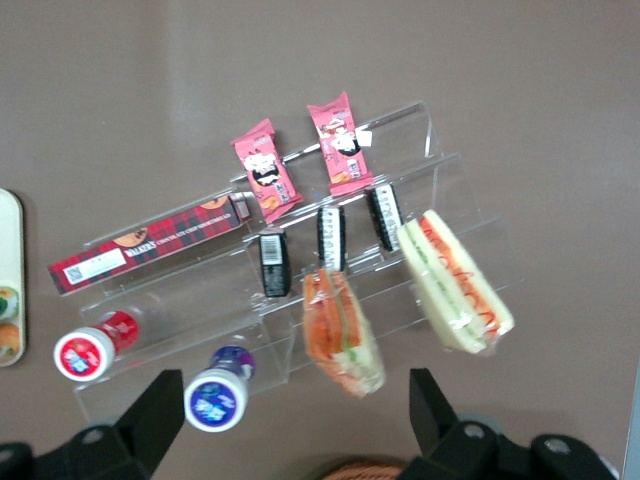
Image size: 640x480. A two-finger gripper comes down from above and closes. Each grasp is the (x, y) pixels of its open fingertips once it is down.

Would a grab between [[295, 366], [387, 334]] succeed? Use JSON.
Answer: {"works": true}

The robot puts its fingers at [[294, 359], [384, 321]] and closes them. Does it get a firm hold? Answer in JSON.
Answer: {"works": true}

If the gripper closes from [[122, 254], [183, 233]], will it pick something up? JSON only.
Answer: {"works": false, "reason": "too_narrow"}

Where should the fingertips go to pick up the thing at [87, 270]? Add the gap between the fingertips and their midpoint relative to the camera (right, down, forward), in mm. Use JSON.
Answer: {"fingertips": [[144, 220], [164, 266]], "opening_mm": 62, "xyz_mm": [-213, 3, 483]}

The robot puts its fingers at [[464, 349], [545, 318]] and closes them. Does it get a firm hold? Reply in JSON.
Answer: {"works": false, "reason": "slips"}

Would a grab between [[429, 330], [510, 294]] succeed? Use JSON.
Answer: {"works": true}

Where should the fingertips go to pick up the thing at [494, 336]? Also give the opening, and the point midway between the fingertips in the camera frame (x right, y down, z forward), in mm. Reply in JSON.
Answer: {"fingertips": [[418, 313], [493, 267]], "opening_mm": 80, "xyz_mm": [121, 46, 353]}

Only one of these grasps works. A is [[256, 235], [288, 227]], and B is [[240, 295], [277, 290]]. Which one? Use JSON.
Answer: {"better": "A", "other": "finger_hits_object"}

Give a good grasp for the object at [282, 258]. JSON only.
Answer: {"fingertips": [[254, 262], [299, 258]]}

